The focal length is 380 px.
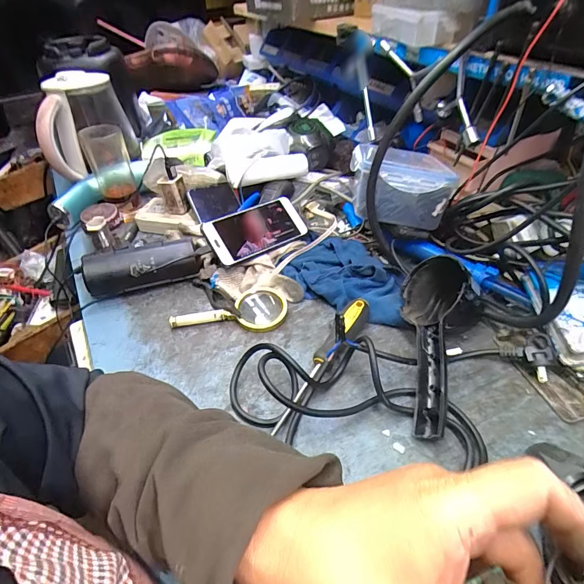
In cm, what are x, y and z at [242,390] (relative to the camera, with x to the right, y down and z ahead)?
(-5.5, 11.0, 42.9)

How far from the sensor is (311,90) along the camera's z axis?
0.91 m

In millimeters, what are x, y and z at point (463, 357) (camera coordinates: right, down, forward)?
(201, 77, 449)

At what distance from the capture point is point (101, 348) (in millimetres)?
482

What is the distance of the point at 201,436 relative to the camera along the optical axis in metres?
0.24

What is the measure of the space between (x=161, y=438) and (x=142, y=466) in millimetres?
19

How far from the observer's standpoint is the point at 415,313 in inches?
18.97

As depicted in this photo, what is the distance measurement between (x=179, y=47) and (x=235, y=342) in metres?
0.70

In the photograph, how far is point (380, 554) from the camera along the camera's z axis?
0.16 meters

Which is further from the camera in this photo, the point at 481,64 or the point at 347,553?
the point at 481,64

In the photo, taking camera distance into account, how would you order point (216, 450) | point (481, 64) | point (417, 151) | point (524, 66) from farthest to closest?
1. point (417, 151)
2. point (481, 64)
3. point (524, 66)
4. point (216, 450)

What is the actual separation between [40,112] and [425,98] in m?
0.66

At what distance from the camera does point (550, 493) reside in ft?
0.54

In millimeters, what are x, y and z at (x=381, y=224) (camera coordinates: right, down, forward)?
(124, -93, 531)

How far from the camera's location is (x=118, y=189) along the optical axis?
69.4 centimetres

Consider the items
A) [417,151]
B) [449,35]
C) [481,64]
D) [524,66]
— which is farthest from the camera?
[417,151]

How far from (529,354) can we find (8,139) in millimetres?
1537

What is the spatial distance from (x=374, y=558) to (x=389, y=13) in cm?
62.1

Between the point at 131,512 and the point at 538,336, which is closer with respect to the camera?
the point at 131,512

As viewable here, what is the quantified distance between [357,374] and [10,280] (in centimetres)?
76.0

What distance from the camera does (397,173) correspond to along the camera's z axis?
0.48 meters

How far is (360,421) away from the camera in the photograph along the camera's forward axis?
1.297ft

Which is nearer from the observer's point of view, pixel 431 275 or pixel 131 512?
pixel 131 512
